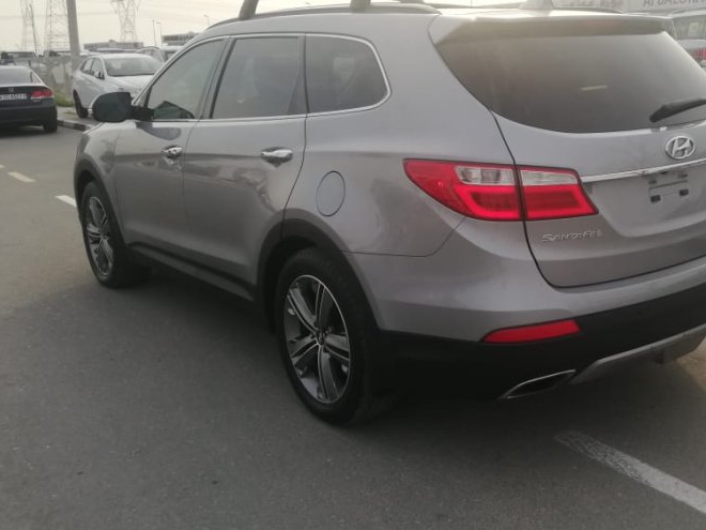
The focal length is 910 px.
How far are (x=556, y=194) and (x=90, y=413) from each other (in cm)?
237

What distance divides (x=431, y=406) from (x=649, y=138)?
1530 mm

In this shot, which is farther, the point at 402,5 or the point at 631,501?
the point at 402,5

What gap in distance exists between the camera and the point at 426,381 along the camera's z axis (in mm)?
3266

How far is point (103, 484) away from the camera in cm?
356

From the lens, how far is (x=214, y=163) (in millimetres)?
4384

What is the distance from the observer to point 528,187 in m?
2.98

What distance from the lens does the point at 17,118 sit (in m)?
19.7

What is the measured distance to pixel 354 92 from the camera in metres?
3.62

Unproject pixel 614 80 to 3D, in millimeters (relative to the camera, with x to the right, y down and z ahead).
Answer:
(990, -699, 3341)

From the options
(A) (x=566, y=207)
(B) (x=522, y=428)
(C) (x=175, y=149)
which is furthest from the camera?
(C) (x=175, y=149)

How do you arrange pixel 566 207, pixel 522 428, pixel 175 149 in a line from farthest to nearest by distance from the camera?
pixel 175 149 → pixel 522 428 → pixel 566 207

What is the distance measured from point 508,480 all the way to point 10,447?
205cm

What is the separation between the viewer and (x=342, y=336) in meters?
3.67

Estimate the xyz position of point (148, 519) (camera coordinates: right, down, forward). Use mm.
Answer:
(-688, 865, 3281)

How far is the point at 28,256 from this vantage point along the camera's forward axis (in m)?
7.49

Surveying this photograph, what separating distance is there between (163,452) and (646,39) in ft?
8.47

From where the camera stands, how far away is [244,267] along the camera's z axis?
13.8 feet

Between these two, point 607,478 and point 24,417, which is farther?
point 24,417

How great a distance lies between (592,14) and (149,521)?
2.54 metres

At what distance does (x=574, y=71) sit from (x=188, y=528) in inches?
82.8

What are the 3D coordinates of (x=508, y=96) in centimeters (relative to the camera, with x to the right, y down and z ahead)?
(55, -59, 315)
